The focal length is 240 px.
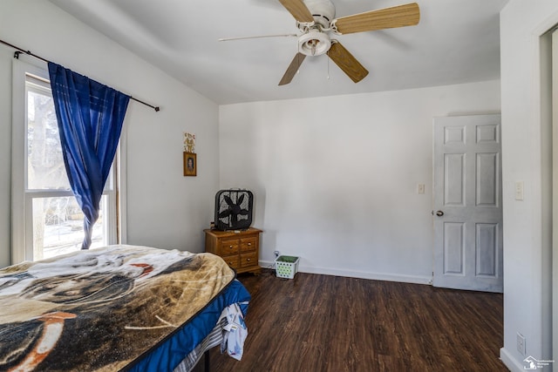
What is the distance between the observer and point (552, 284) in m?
1.31

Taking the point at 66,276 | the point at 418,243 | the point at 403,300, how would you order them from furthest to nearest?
the point at 418,243, the point at 403,300, the point at 66,276

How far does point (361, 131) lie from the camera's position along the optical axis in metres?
3.13

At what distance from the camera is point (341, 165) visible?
3193 mm

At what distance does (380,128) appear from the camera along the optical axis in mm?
3064

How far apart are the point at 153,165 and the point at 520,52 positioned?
2977 mm

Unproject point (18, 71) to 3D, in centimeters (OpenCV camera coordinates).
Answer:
(-158, -69, 145)

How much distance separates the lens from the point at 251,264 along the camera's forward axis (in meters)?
3.18

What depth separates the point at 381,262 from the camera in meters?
3.05

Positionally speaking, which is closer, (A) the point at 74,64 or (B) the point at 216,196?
(A) the point at 74,64

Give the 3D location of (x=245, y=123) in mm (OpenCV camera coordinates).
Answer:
(-503, -941, 3586)

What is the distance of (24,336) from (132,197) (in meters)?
1.69

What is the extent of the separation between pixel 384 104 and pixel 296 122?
1.15 meters

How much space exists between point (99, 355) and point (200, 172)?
8.68 feet

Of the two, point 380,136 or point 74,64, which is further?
point 380,136

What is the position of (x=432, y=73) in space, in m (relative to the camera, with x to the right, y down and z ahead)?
(1.64, -1.21, 2.57)

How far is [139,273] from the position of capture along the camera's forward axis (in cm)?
124

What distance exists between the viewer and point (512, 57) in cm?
151

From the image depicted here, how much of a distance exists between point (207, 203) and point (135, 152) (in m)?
1.31

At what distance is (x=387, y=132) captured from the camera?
304 cm

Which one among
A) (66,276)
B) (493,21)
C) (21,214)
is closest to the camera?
(66,276)

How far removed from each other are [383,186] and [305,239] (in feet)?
4.07

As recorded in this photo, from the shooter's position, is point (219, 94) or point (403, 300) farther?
point (219, 94)
